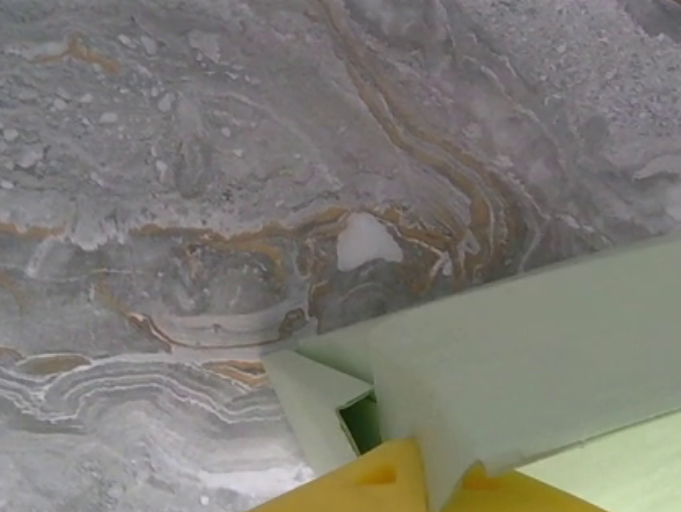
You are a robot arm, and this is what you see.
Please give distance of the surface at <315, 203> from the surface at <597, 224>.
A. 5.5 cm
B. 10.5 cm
B.
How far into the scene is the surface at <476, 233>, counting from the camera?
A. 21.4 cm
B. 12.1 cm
A.
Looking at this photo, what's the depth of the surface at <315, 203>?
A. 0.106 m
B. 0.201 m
B.
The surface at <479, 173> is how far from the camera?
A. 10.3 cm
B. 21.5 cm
B.
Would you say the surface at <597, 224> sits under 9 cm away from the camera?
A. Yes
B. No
B.
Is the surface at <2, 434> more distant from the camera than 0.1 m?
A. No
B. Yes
B.
